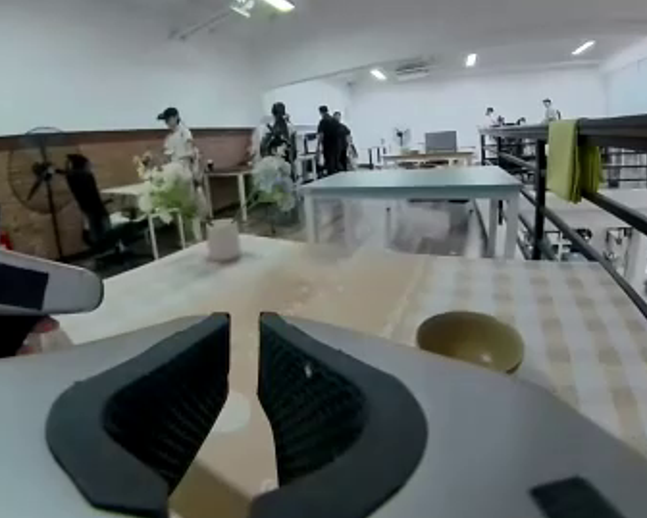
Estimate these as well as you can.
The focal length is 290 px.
the spot at (413, 160) camera range - 3.50 meters
lens-to-spot at (147, 118) distance - 2.61 meters
the spot at (395, 214) z distance from camera - 3.76 meters
the spot at (395, 214) distance from the spot at (10, 222) - 4.21 meters
measured depth of the spot at (66, 151) - 1.91 meters
depth of the spot at (495, 197) - 1.38 meters
the spot at (10, 222) camera range - 1.64 meters
